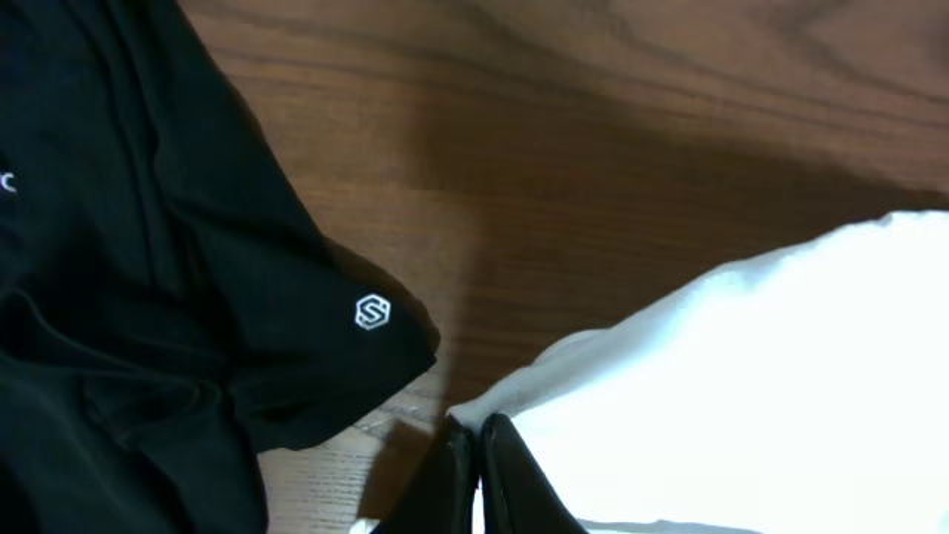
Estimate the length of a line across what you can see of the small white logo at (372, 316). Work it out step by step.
Real size ~ 1.8 cm
Endpoints: (371, 330), (374, 295)
Apparent size = sqrt((374 - 371)**2 + (330 - 295)**2) = 35 px
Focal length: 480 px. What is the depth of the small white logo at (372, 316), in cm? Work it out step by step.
Distance from the camera = focal length * real size / apparent size = 480 * 1.8 / 35 = 24.7 cm
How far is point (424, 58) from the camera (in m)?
0.256
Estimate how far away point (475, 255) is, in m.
0.259
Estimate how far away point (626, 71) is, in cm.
26.3
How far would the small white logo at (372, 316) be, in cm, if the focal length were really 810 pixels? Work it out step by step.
Distance from the camera = focal length * real size / apparent size = 810 * 1.8 / 35 = 41.7 cm
